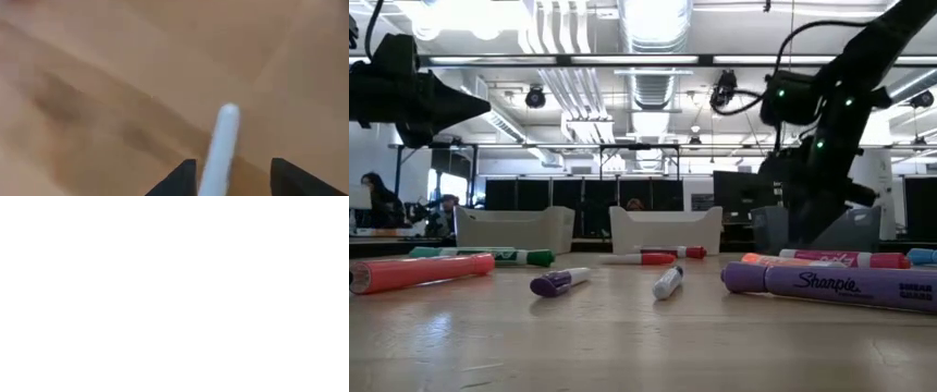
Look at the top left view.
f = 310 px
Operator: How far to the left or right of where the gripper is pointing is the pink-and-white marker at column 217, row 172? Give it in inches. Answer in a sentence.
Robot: Relative to the jaws, the side-to-side position of the pink-and-white marker at column 217, row 172 is 0.3 in to the left.
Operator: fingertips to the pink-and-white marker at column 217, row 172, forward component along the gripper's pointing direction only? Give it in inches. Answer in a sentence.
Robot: The along-axis distance from the fingertips to the pink-and-white marker at column 217, row 172 works out to 0.8 in.
